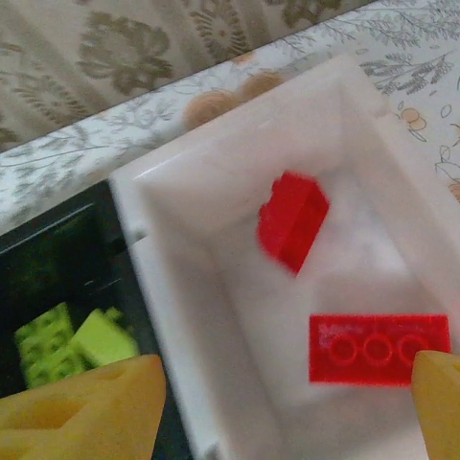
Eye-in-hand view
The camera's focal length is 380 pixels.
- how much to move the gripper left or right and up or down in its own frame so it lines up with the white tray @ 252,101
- left 14 millimetres, up 53 millimetres
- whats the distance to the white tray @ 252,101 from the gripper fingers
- 119 millimetres
